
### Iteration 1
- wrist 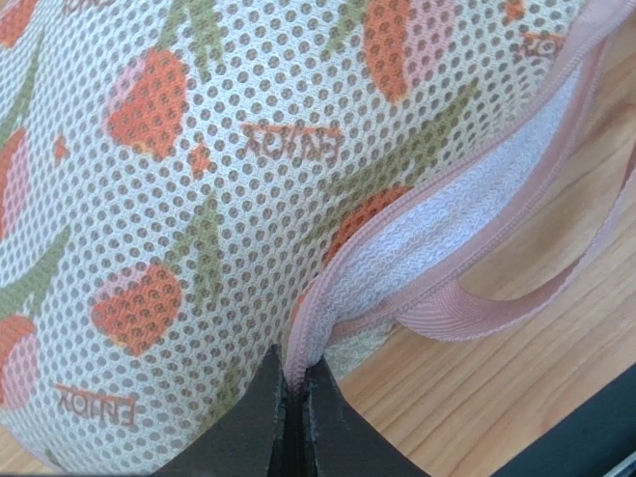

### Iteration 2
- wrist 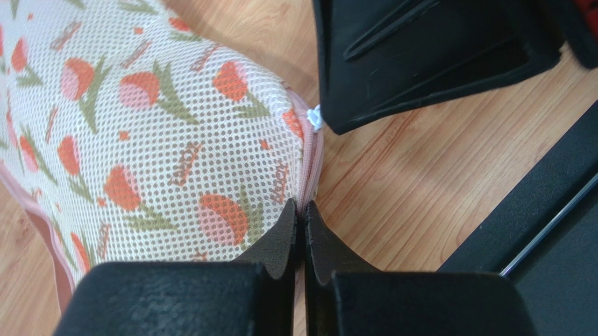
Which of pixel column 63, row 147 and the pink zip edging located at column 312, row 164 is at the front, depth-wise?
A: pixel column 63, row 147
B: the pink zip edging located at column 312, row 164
B
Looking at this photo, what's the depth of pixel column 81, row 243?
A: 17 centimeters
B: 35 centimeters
A
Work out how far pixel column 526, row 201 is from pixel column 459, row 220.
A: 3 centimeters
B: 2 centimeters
A
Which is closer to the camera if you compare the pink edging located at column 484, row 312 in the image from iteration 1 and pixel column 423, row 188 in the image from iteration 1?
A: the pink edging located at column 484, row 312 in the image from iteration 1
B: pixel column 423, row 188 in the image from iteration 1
B
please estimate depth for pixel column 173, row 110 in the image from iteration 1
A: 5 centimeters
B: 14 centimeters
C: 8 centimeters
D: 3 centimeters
B
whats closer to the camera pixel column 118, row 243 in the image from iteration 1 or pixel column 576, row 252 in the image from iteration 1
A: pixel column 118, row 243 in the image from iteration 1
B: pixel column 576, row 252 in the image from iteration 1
A
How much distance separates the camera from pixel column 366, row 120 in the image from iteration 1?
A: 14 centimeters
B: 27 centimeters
A
